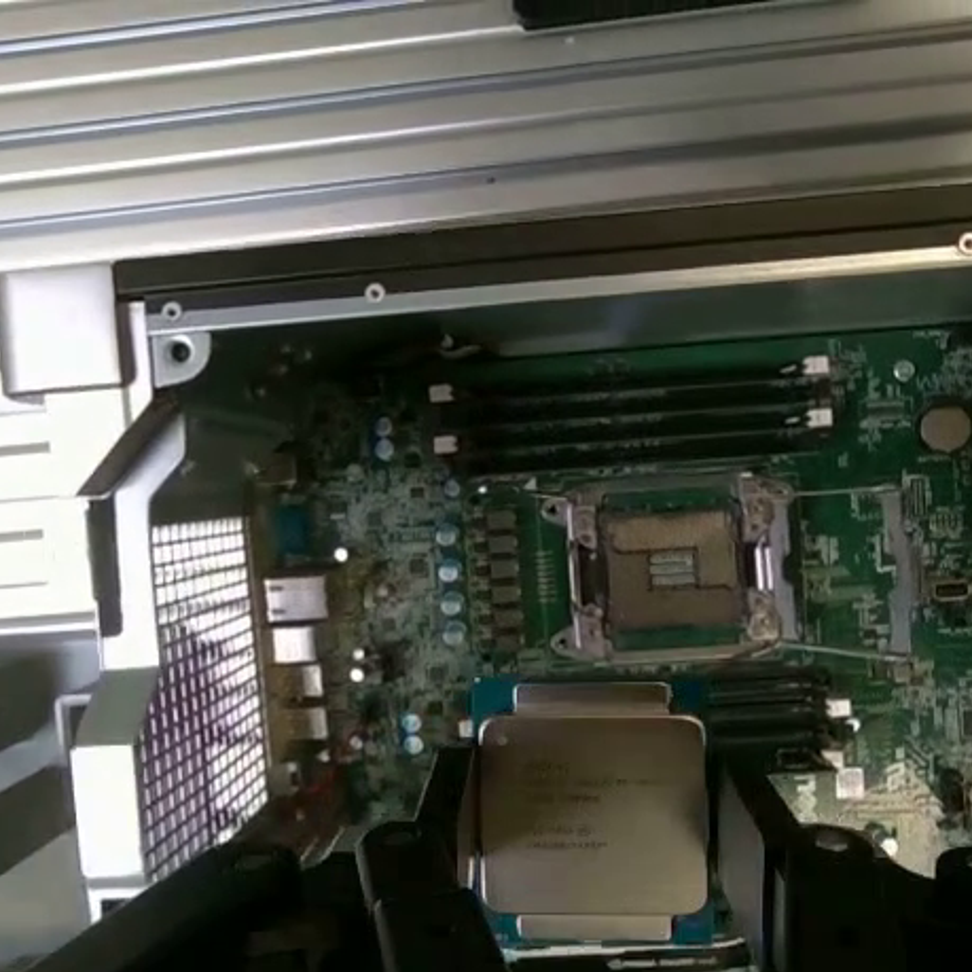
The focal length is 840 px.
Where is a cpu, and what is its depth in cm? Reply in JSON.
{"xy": [591, 822], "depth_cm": 13.9}
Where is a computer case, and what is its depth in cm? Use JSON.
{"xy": [555, 286], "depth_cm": 19.7}
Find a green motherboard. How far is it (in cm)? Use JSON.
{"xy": [915, 615], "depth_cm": 34.5}
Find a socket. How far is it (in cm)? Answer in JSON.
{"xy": [680, 568], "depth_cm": 34.4}
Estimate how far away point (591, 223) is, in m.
0.194
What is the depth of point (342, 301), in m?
0.200
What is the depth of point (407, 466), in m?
0.355
